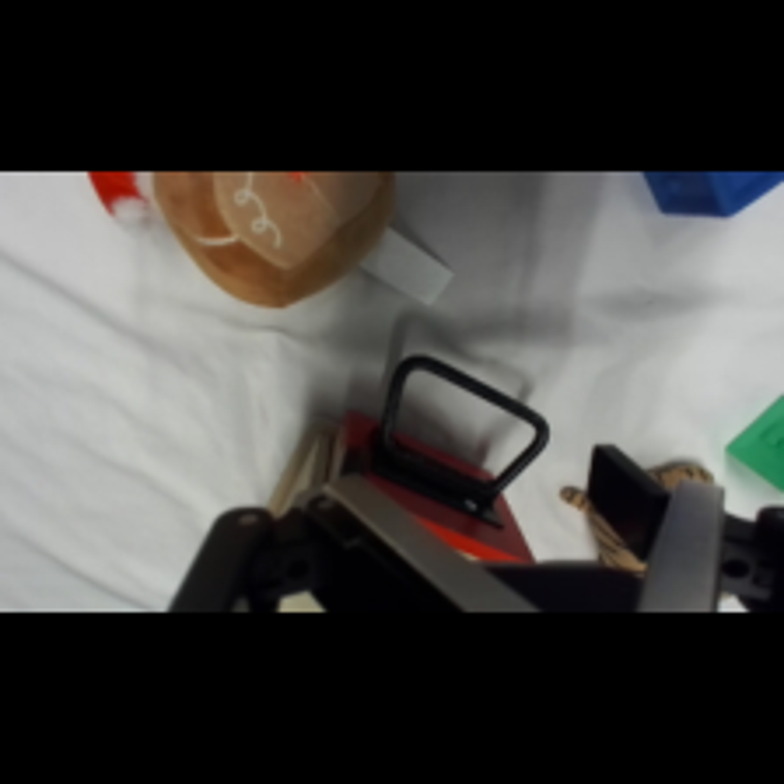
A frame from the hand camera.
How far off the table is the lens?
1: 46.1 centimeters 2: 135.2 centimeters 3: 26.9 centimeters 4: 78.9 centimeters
3
